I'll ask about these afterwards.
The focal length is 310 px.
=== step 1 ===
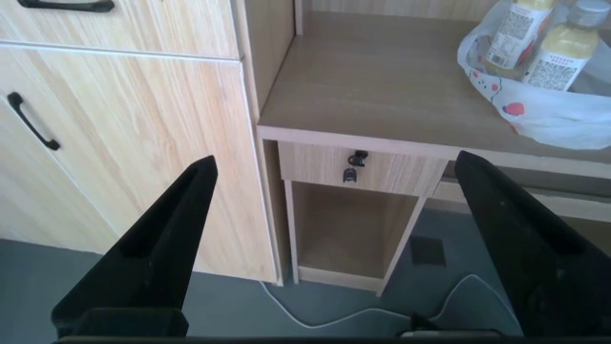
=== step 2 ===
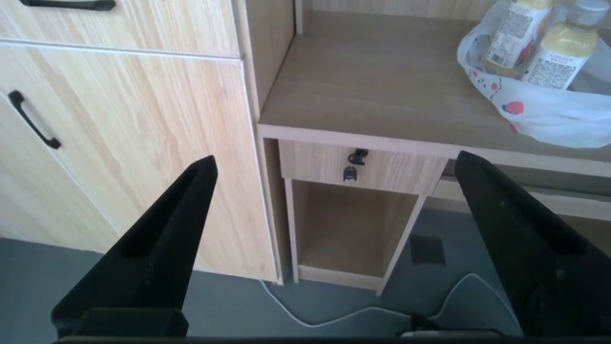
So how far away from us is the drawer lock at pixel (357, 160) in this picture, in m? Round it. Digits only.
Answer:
0.51
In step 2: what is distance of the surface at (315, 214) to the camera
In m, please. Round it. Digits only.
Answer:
1.02
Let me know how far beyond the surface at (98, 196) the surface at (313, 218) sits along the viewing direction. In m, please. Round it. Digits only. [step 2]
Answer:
0.32
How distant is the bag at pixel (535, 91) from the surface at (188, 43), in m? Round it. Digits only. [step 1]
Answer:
0.48
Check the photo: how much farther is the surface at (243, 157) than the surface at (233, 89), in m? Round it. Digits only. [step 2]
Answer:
0.10
